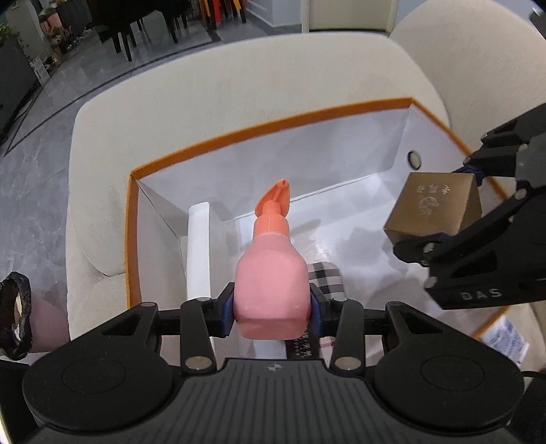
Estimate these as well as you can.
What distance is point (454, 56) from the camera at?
The camera is 0.266 m from point (454, 56).
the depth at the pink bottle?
It's roughly 0.118 m from the lens.
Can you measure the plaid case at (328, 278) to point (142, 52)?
It comes to 2.162 m.
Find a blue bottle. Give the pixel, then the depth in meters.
I can't see the blue bottle here.
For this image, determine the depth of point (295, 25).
It's about 1.322 m away.
